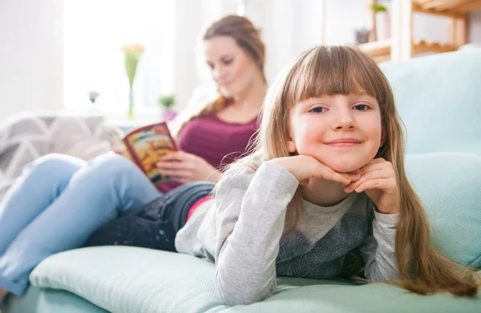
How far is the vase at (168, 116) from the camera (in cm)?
314.3
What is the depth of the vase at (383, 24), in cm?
256.2
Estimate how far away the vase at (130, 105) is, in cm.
295.5
